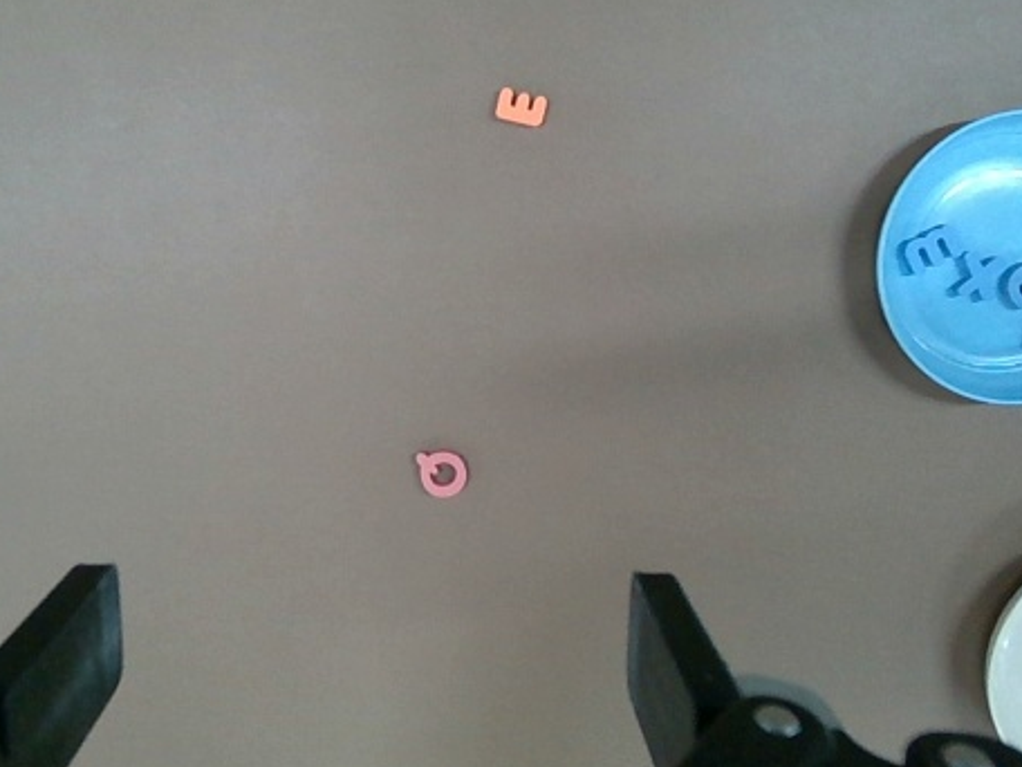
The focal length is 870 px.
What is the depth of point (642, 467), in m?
0.617
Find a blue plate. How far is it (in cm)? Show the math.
Position in the image: (1009, 254)
Edges: (1008, 113), (1008, 402)
Apparent span = 402 − 113 = 289 px
Actual span ≈ 19.7 cm
Distance from the camera = focal length × actual span ÷ apparent span = 870 × 19.7 ÷ 289 = 59.3 cm
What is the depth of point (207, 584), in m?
0.626
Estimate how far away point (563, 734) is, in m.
0.638
